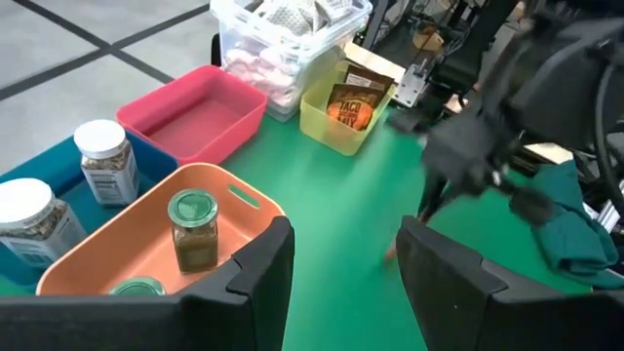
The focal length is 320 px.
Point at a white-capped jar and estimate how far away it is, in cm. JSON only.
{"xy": [107, 164], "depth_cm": 34.1}
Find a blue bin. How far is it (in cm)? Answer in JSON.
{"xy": [53, 167], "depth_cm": 36.6}
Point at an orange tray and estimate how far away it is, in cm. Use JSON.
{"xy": [127, 252], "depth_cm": 34.1}
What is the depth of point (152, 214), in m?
0.351
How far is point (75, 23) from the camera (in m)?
2.045
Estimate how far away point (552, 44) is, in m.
0.229
